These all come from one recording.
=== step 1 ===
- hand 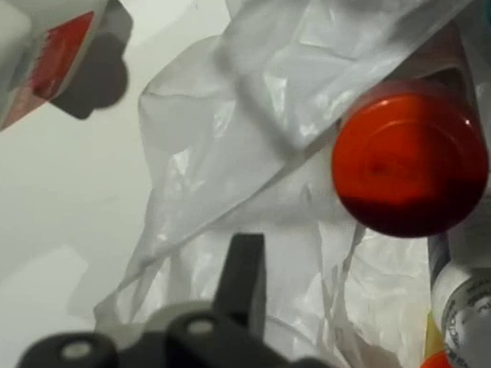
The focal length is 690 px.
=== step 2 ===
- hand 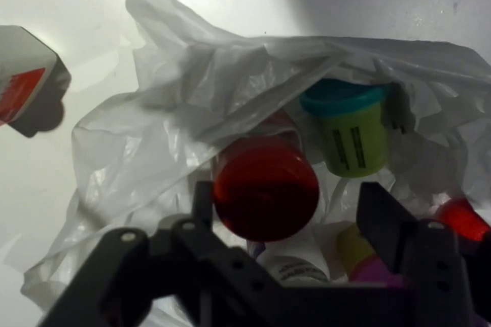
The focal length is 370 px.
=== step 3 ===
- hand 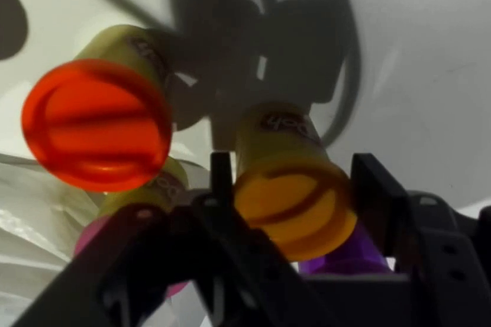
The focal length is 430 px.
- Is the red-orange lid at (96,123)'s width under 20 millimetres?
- no
